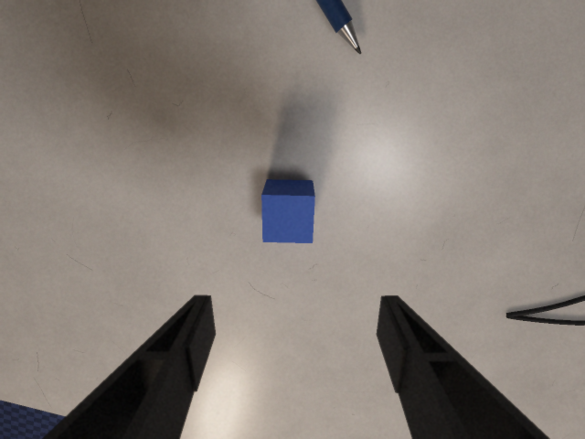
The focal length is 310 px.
Operator: How far is point (498, 346) from me, looking through this camera?
Robot: 10.7in.
Operator: Assess if point (232, 184) is at a larger distance from the camera than point (213, 358). (Y/N)
Robot: N.
Operator: Compute the norm of the vector from the cube at pixel (288, 211) to point (228, 16).
Robot: 4.6in.
